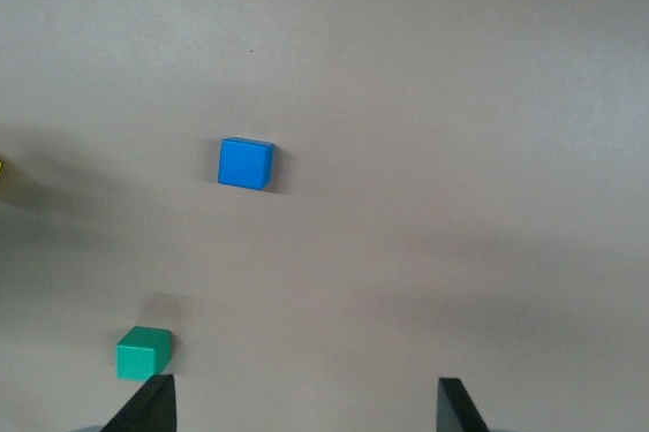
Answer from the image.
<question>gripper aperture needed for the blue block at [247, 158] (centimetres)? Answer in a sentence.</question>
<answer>The span of the blue block at [247, 158] from edge to edge is 5.6 cm.</answer>
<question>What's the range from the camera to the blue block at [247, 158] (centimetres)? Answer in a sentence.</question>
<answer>As far as I can tell, the blue block at [247, 158] is 48.4 cm from the camera.</answer>
